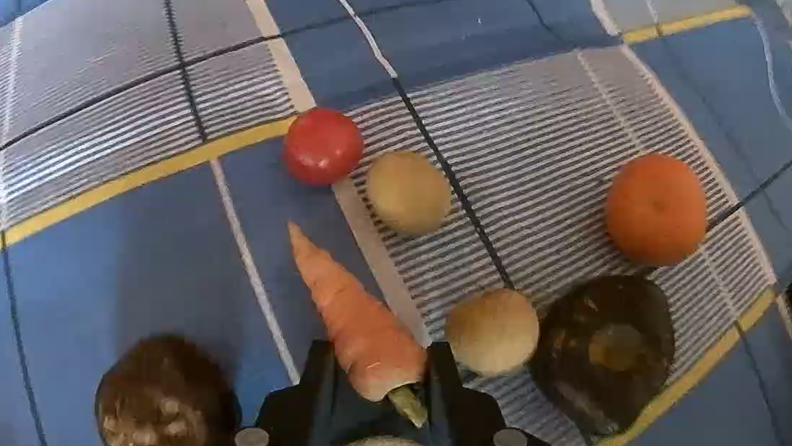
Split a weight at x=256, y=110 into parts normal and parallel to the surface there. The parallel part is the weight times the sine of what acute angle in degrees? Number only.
0
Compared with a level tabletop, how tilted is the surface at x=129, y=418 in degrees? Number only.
8
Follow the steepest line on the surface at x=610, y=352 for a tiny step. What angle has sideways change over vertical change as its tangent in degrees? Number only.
69
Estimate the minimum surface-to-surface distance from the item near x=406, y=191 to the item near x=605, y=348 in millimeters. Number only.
43
